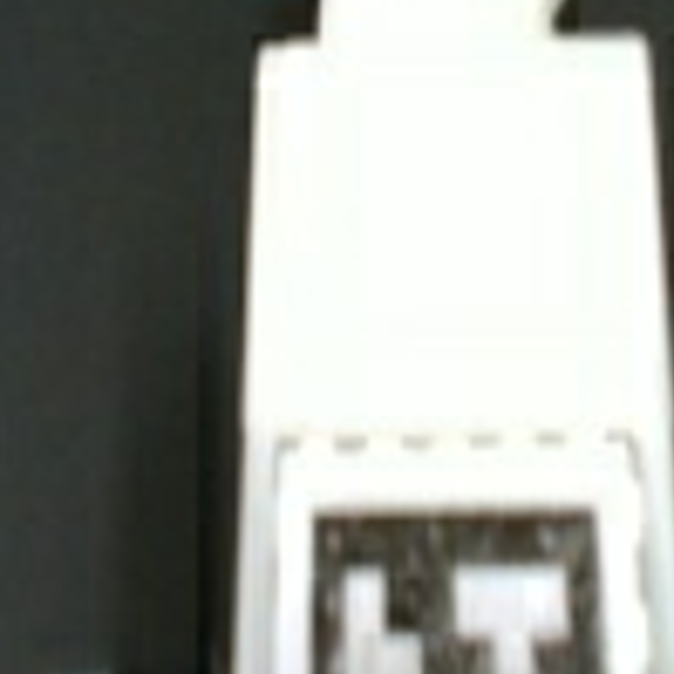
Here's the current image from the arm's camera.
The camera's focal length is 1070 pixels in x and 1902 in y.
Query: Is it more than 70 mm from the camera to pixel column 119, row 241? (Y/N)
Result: Y.
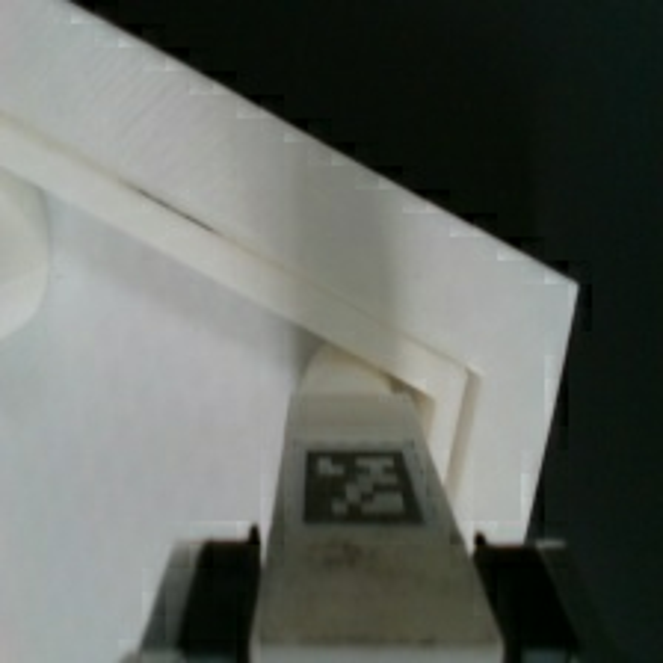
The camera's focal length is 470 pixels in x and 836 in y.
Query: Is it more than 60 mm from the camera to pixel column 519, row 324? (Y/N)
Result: Y.
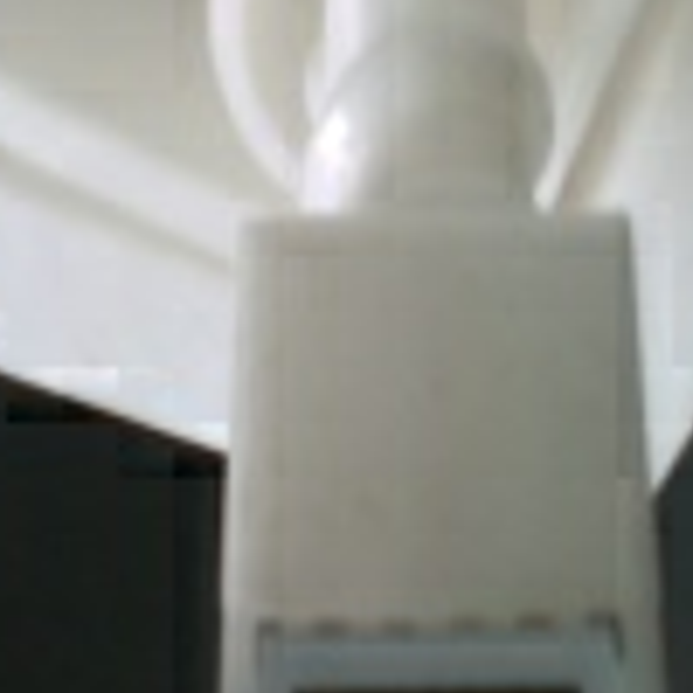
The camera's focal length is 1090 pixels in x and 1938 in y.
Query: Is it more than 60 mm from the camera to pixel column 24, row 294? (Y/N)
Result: Y.
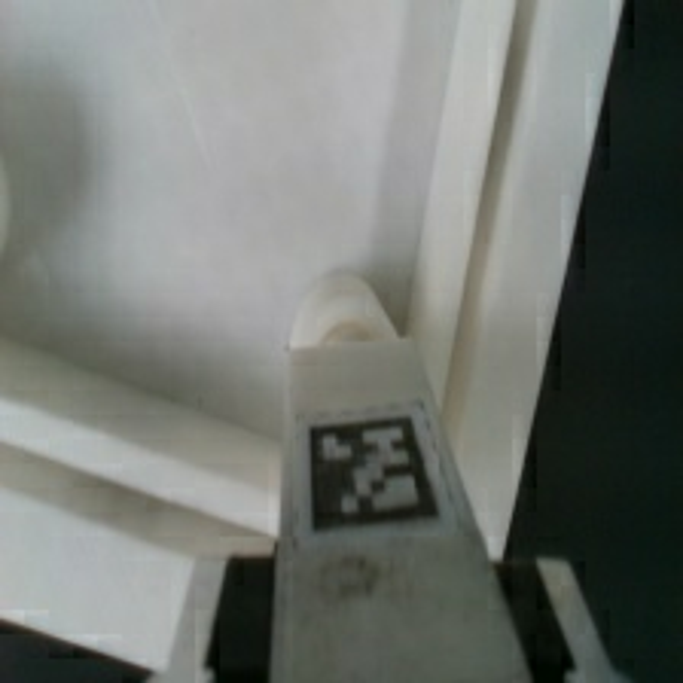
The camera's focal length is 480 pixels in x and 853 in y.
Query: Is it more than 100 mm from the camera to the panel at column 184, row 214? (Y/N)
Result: Y.
